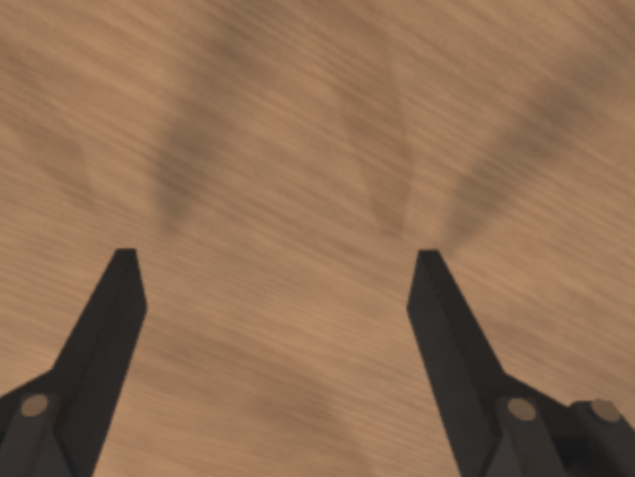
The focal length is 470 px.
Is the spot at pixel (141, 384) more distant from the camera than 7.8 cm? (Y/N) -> Y.
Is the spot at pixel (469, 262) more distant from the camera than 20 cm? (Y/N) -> N.
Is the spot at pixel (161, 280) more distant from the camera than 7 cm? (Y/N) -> Y.
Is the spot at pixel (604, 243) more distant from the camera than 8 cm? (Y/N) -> Y.
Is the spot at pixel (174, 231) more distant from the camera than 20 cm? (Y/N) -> N.
